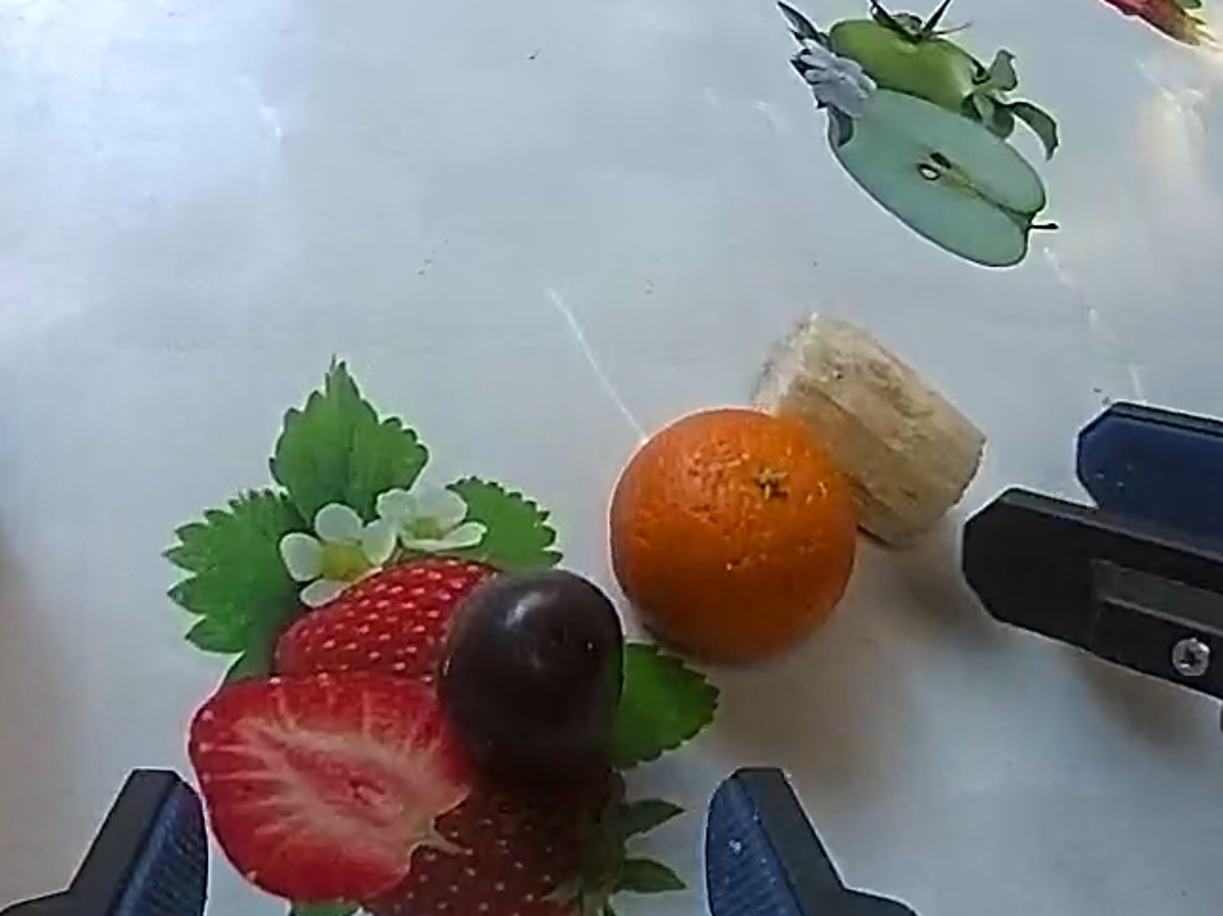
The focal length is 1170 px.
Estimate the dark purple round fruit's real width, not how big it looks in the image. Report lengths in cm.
2.3 centimeters.

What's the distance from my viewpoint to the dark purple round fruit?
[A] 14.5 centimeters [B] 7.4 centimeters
[A] 14.5 centimeters

